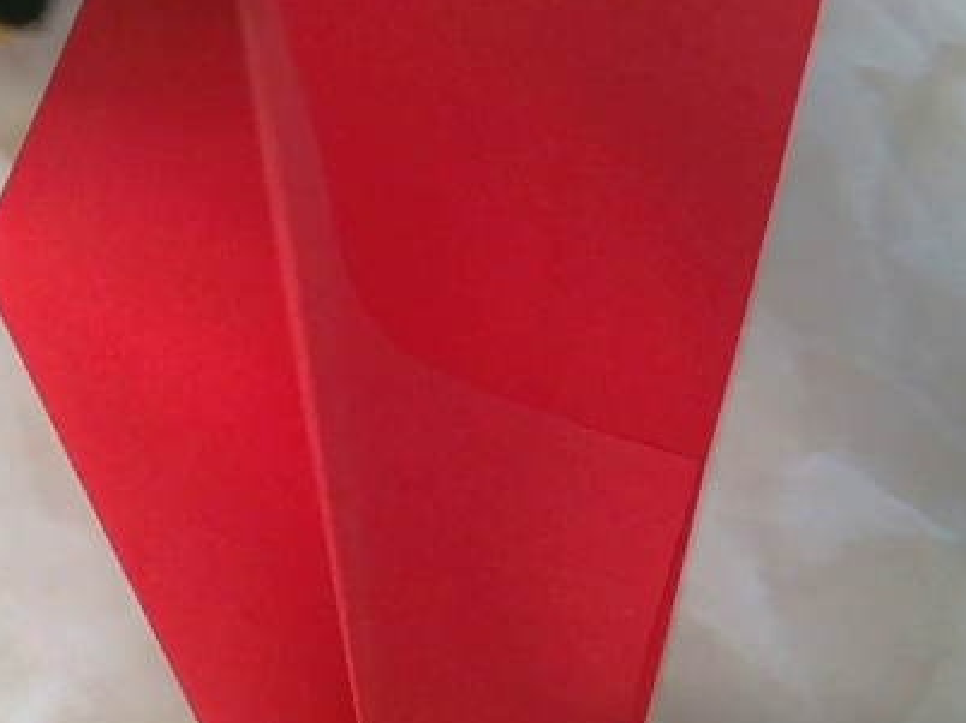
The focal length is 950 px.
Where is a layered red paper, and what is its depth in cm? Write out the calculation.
Location: (371, 248)
Edges: (0, 204), (727, 379)
Apparent size = √((727 − 0)² + (379 − 204)²) = 748 px
True size ≈ 9.8 cm
Distance = focal length × true size / apparent size = 950 × 9.8 / 748 = 12.4 cm
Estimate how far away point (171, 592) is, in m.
0.117
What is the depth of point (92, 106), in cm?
12.7
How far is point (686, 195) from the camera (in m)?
0.126
